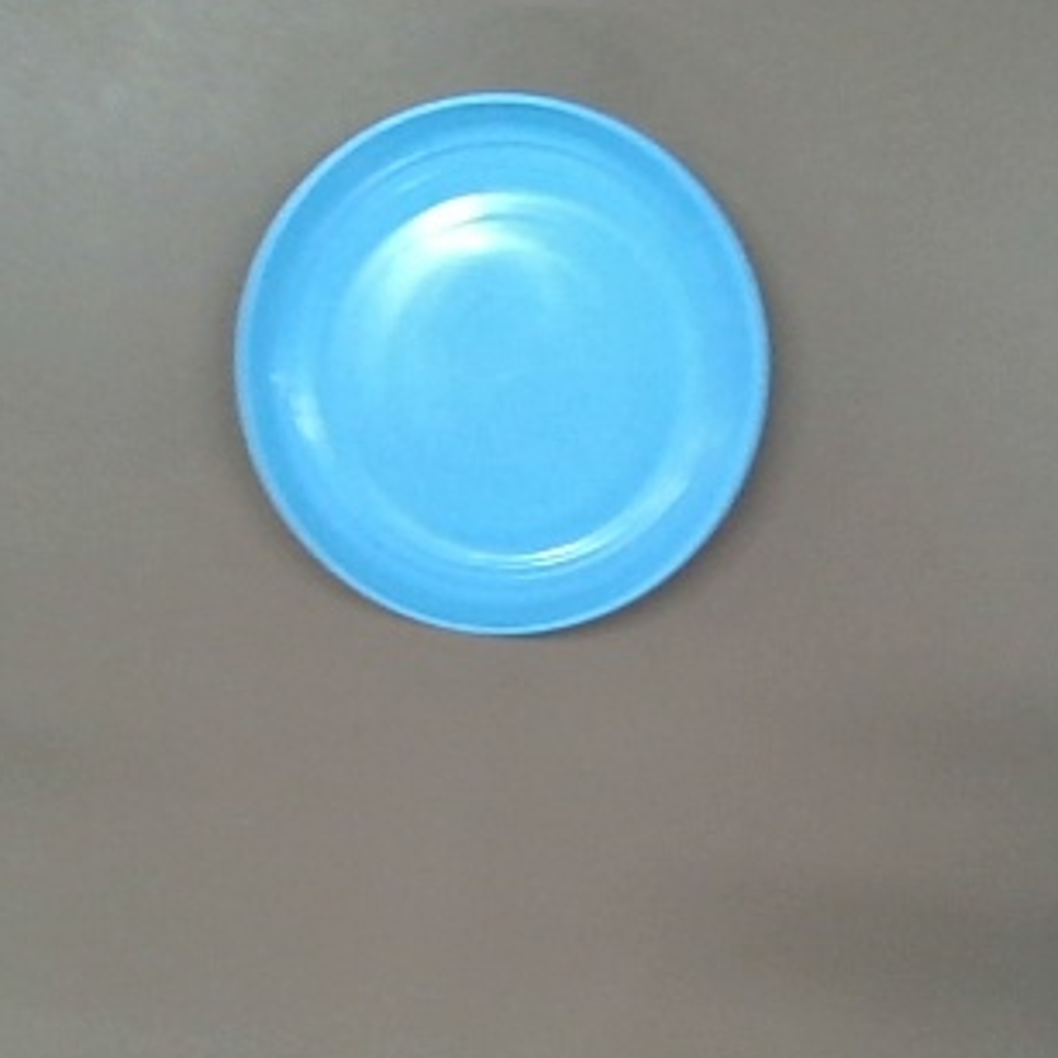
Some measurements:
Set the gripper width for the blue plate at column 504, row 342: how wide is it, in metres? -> roughly 0.201 metres
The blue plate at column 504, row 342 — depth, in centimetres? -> Approximately 51.7 centimetres.
